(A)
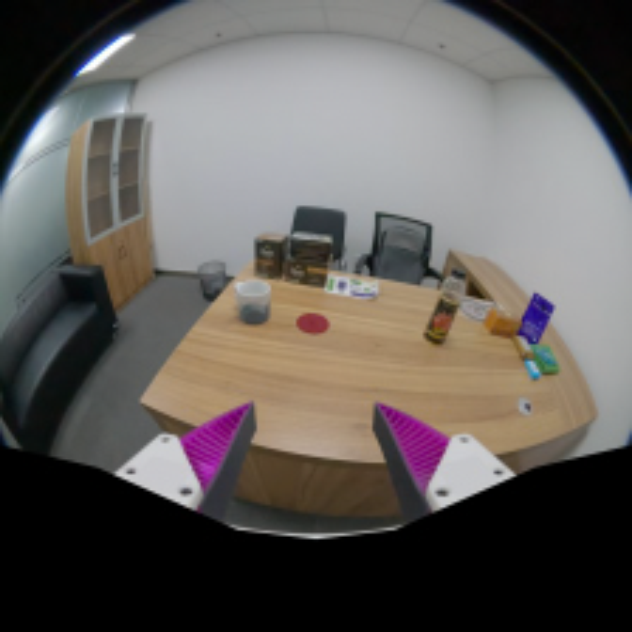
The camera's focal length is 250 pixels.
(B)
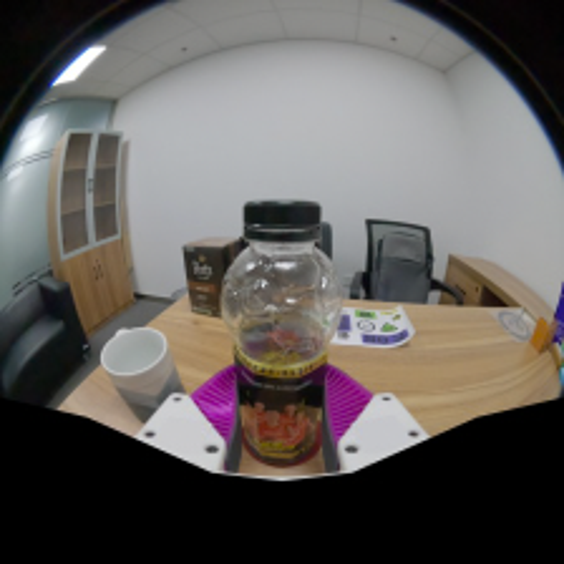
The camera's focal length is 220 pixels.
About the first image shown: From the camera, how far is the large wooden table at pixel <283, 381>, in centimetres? It's 51.5cm away.
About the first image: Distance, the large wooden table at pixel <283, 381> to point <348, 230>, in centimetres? I get 169.3cm.
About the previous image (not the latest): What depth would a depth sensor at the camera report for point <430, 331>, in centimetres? It's about 66.5cm away.
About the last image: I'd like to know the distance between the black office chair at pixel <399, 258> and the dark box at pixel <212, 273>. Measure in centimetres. 94.5cm
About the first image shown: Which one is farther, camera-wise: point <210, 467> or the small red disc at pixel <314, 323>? The small red disc at pixel <314, 323> is more distant.
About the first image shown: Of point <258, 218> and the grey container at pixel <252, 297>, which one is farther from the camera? I'd go with point <258, 218>.
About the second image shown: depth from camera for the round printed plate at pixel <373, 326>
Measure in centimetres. The camera is 41.0cm from the round printed plate at pixel <373, 326>.
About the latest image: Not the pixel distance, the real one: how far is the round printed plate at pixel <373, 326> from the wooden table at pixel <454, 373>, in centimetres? Looks like 19.9cm.
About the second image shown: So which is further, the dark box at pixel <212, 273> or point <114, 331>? Farther: point <114, 331>
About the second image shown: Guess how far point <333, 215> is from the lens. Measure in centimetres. Around 148.0cm.
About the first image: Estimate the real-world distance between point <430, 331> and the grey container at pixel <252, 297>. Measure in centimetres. The distance is about 50.5cm.
